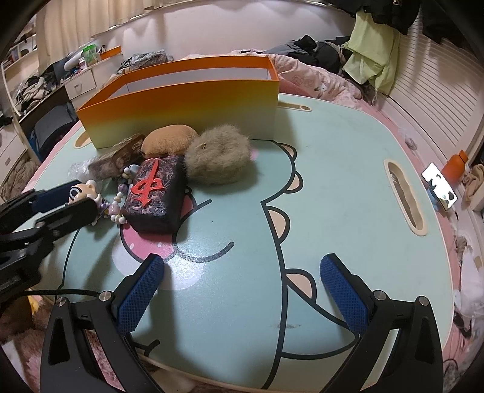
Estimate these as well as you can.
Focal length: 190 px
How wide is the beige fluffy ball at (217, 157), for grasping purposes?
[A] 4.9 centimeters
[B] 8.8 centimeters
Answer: A
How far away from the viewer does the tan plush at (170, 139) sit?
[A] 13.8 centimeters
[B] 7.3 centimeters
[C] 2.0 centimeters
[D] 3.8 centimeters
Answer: A
